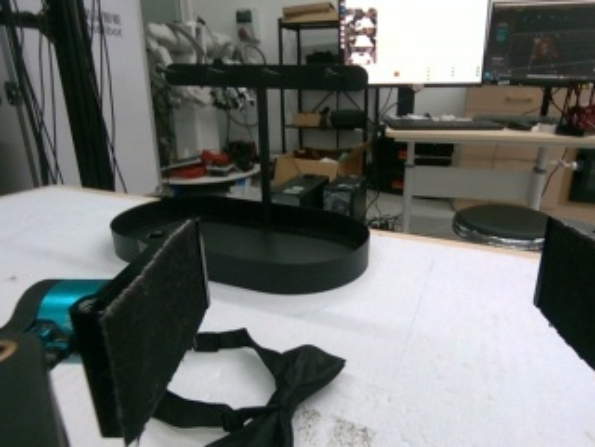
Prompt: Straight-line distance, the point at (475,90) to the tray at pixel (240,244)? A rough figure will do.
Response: Around 2.3 m.

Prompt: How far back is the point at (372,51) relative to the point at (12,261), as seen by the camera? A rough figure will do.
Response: Around 1.2 m.

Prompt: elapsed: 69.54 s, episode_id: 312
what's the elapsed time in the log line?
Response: 69.54 s

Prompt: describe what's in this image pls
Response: A black bow tie and a black oval tray stand with a crossbar on top sit on a white table between dark gripper jaws, with monitors, shelves and a white robot arm in the background.

